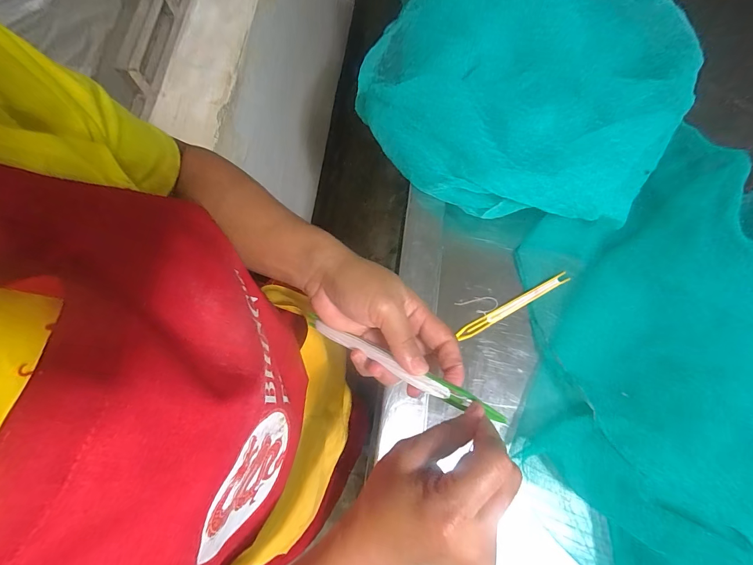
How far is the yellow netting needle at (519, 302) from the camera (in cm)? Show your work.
Edges: (455, 338), (566, 275)
True span ≈ 16.4 cm
Span in pixels = √((566 − 455)² + (338 − 275)²) = 128 px
Focal length ≈ 360 px
Depth = focal length × true span / span in pixels = 360 × 16.4 / 128 = 46.1 cm
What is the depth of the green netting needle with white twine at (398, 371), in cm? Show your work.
Edges: (314, 325), (506, 423)
True span ≈ 16.8 cm
Span in pixels = √((506 − 314)² + (423 − 325)²) = 216 px
Depth = focal length × true span / span in pixels = 360 × 16.8 / 216 = 28.0 cm
